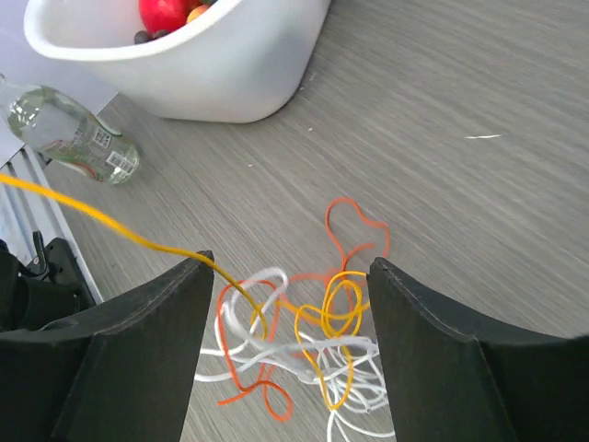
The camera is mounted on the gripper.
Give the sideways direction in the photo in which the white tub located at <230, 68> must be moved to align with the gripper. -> right
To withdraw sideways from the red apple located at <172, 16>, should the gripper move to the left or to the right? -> right
